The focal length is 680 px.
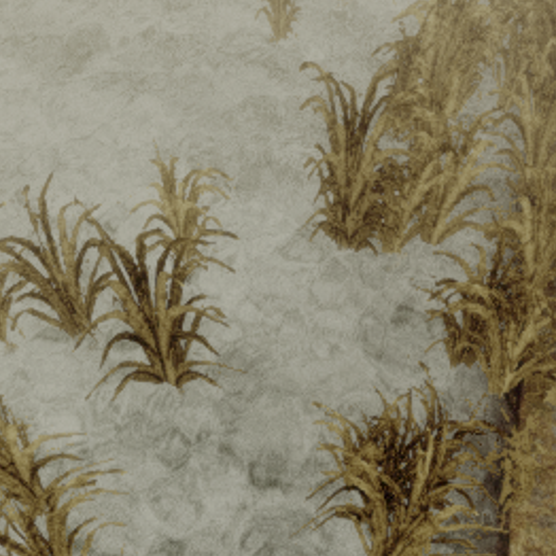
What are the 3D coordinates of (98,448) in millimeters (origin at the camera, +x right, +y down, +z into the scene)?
(-1264, 1246, 5235)

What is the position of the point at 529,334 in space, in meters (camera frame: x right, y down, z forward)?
(1.80, 0.40, 4.63)

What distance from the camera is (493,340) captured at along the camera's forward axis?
479 centimetres

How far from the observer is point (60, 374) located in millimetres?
5591

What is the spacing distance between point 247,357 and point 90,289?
132 cm

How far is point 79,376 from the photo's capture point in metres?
5.58

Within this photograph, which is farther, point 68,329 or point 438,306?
point 438,306

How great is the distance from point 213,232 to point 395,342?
86.2 inches

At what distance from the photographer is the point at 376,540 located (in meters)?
4.20

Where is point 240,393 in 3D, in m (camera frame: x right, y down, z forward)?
(-0.25, 0.91, 5.48)

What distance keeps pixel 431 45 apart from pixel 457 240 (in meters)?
1.95

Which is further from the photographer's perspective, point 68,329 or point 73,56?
point 73,56

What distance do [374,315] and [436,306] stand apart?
57cm

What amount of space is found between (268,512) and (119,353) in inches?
69.7

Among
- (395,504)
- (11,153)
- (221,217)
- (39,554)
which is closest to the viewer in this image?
(395,504)

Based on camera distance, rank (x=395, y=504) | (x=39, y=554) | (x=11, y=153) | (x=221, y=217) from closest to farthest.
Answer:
(x=395, y=504) → (x=39, y=554) → (x=221, y=217) → (x=11, y=153)

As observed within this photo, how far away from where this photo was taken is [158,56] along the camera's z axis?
794 centimetres

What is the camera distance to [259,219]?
21.5 feet

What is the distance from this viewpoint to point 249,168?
22.7ft

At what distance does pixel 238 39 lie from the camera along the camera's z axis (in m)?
8.19

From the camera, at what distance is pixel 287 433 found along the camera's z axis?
208 inches

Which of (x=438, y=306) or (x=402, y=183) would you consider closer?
(x=402, y=183)

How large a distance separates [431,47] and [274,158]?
1927 millimetres
